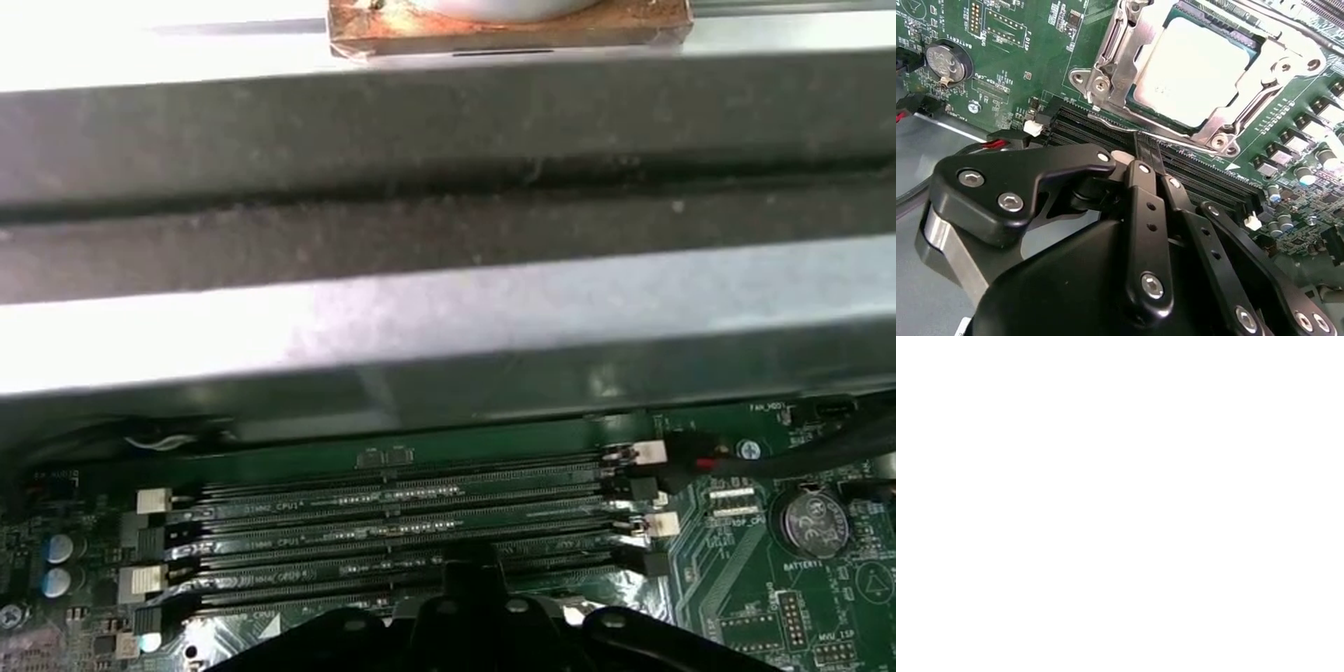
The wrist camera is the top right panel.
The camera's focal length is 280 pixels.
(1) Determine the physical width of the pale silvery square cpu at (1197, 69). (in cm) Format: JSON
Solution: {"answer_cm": 4.4}
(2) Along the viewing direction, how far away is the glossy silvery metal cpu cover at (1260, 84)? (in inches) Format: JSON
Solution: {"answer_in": 4.9}
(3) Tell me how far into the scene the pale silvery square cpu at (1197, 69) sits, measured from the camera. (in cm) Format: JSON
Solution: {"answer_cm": 12.3}
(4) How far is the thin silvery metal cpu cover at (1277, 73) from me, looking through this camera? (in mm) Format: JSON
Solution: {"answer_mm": 120}
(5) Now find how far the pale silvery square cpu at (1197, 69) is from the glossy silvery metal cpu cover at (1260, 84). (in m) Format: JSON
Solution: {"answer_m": 0.030}
